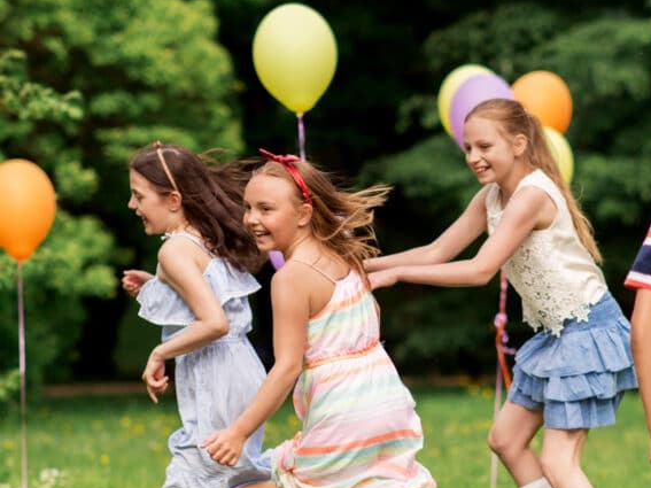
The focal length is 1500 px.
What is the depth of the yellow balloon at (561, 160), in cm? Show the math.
Edge pixels: (544, 128), (570, 185)
Physical span ≈ 36.5 cm
Span in pixels = sqrt((570 - 544)^2 + (185 - 128)^2) = 63 px
Distance from the camera = focal length * physical span / span in pixels = 1500 * 36.5 / 63 = 869.0 cm
